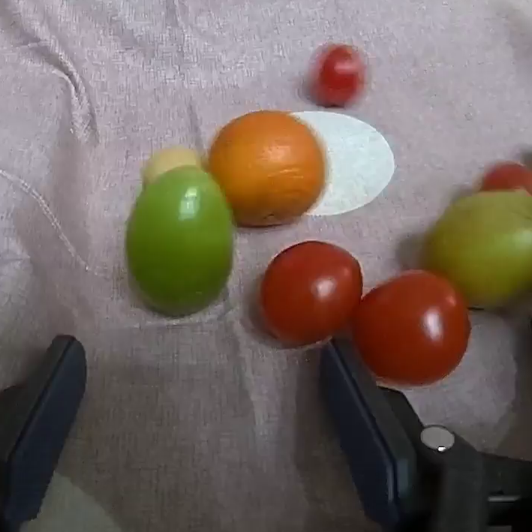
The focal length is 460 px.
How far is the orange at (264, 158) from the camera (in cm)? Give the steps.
Physical span ≈ 3.8 cm
Opposite edges: (242, 115), (296, 218)
Apparent span = √((296 − 242)² + (218 − 115)²) = 116 px
Distance = focal length × physical span ÷ apparent span = 460 × 3.8 ÷ 116 = 15.1 cm
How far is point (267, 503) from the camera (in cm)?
9.1
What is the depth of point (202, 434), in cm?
10.8
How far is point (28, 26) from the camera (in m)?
0.207
